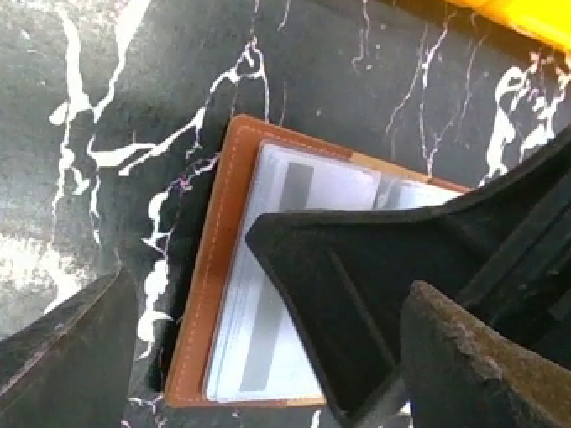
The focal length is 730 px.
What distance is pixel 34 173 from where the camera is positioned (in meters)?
0.213

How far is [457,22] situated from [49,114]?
0.182m

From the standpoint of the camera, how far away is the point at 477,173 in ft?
1.122

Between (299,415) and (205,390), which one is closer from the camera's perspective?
(205,390)

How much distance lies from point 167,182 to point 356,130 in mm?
85

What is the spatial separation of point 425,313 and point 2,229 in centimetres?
13.7

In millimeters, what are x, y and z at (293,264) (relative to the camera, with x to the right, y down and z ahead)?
(2, 16, 230)

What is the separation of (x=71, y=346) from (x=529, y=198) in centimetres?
11.5

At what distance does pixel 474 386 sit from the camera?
0.096 meters

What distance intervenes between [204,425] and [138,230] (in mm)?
85

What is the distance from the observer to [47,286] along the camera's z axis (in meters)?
0.224

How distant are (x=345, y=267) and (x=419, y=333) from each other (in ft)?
0.286

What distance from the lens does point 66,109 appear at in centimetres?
21.5

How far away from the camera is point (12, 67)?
203 mm

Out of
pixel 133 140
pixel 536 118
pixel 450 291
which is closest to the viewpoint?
pixel 450 291

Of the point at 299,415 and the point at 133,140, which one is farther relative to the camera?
the point at 299,415

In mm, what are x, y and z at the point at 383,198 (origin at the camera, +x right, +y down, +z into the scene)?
(39, -6, 294)

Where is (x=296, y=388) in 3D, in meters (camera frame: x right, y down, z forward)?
(0.004, 0.068, 0.285)

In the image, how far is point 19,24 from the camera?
0.660 feet

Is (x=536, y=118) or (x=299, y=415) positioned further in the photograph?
(x=536, y=118)

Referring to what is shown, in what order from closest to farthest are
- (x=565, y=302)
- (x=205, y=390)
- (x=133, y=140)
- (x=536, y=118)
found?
(x=565, y=302), (x=133, y=140), (x=205, y=390), (x=536, y=118)

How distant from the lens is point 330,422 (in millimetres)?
318

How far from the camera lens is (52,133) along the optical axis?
0.702 feet
